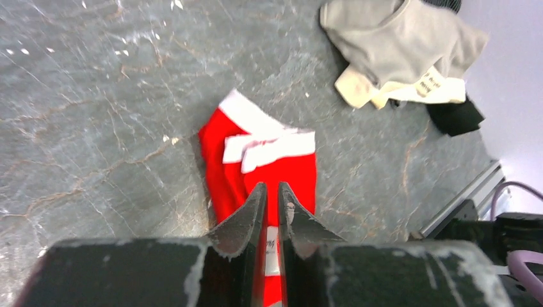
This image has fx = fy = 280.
For alignment with the grey-beige garment seen at <396, 38>, the direction of travel is right.
The approach depth from the fingertips to the grey-beige garment seen at <396, 38> is about 253 mm.
